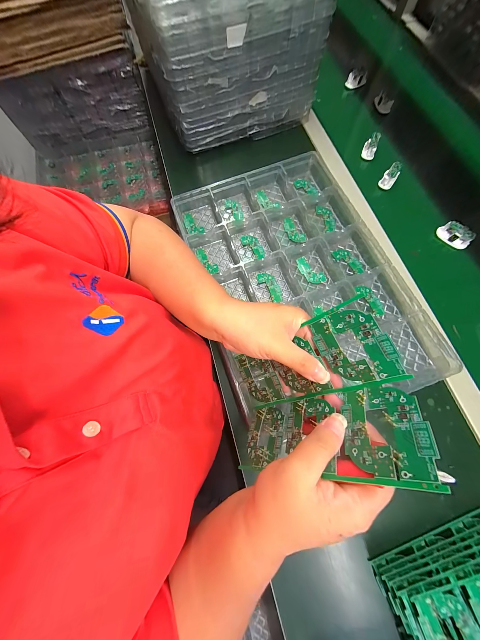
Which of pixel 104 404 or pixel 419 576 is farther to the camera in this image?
pixel 419 576

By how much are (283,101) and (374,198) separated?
290 mm

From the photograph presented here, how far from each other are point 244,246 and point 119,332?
286 millimetres

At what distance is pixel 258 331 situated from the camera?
7.43 inches

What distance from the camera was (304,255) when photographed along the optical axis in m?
0.390

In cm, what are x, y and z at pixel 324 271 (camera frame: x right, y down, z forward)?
(15.4, -8.9, 38.0)

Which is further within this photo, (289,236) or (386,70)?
(386,70)

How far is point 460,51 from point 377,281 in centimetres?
72.1

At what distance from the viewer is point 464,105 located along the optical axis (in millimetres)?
592

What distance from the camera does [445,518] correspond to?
0.946 feet

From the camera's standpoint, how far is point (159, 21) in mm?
305

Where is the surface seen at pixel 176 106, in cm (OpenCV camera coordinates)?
(-12.2, -41.0, 40.1)

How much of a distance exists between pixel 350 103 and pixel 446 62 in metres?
0.256

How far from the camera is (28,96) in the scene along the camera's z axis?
655mm

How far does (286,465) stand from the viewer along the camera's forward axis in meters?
0.151

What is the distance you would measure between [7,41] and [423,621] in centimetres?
133.7

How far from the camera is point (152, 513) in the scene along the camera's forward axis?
0.166 meters

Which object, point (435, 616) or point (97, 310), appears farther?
point (435, 616)

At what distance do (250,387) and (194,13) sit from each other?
0.552 meters

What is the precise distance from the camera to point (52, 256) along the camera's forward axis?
0.546 feet

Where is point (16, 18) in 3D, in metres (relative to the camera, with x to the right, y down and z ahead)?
(-0.560, -0.757, 0.524)

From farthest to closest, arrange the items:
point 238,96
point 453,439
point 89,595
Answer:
point 238,96, point 453,439, point 89,595

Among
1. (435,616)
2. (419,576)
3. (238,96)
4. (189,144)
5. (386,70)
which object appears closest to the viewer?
(435,616)
